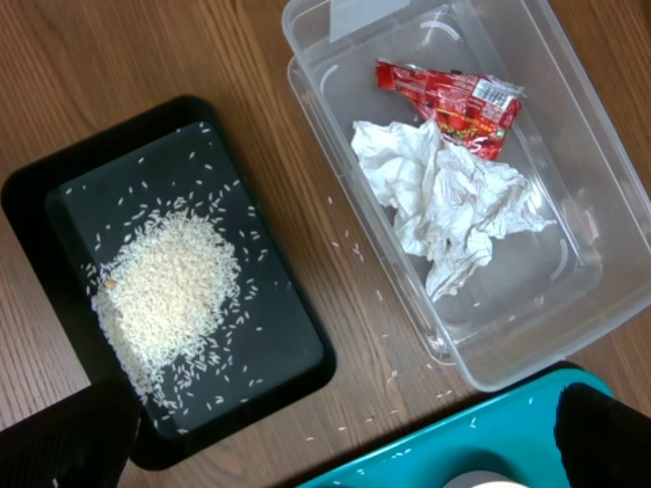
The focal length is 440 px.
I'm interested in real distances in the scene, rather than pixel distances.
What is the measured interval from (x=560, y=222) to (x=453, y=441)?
0.23 meters

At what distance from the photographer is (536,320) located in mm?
408

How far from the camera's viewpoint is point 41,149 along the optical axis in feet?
1.32

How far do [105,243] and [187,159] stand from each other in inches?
4.11

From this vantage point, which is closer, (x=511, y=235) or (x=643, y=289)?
(x=643, y=289)

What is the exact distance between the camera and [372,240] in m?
0.41

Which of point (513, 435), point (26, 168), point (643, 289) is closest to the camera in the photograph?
point (643, 289)

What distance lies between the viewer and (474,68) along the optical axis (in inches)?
16.49

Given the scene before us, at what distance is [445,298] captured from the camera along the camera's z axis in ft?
1.34

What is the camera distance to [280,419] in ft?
1.33

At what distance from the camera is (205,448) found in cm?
38.9

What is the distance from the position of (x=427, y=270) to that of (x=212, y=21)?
307 millimetres

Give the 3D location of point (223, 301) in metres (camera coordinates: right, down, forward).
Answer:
(-0.092, 0.052, 0.403)

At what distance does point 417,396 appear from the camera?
0.41 metres

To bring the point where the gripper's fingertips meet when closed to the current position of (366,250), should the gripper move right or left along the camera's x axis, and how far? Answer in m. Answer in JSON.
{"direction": "right", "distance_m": 0.035}

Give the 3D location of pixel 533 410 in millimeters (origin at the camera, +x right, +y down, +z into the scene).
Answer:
(200, 159, 409)

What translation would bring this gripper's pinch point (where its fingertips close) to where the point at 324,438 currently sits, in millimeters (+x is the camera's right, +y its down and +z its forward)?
(-4, 146, 310)

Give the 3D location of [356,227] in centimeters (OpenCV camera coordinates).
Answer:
(2.9, -1.6, 41.3)

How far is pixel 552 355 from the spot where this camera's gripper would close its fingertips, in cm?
26.7

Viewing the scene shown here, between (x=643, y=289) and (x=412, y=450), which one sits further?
(x=412, y=450)

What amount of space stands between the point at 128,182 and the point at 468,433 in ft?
1.28

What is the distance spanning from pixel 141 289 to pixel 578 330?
36.6 centimetres

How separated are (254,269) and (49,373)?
20.1 centimetres

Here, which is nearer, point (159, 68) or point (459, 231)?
point (459, 231)

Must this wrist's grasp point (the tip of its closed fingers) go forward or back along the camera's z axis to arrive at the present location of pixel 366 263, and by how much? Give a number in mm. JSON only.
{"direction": "forward", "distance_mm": 317}

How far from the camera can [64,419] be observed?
0.07 m

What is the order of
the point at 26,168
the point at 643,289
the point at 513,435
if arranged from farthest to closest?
the point at 513,435
the point at 26,168
the point at 643,289
